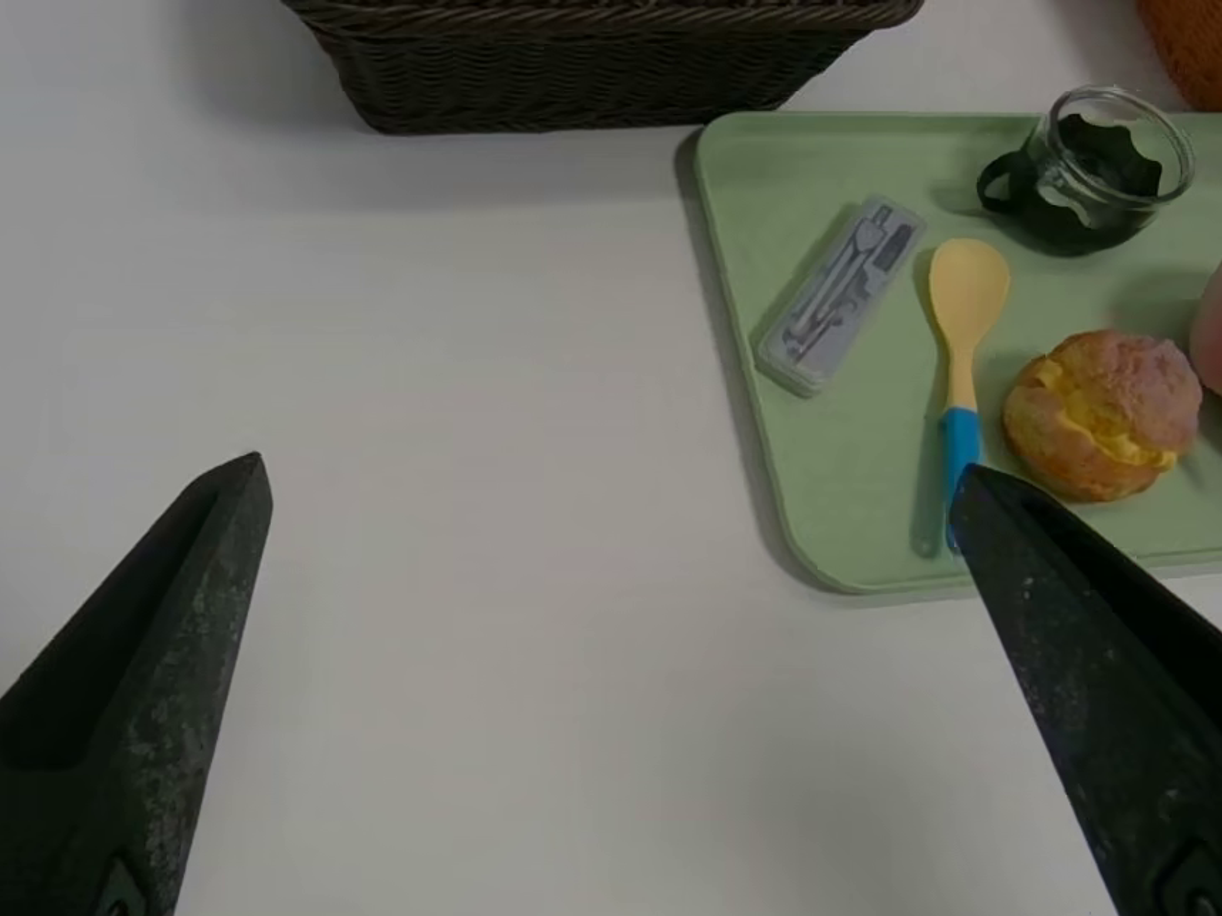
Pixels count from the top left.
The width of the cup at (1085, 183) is 3.5 in.
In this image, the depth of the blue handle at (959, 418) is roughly 16.4 in.
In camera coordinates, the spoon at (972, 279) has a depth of 18.1 in.
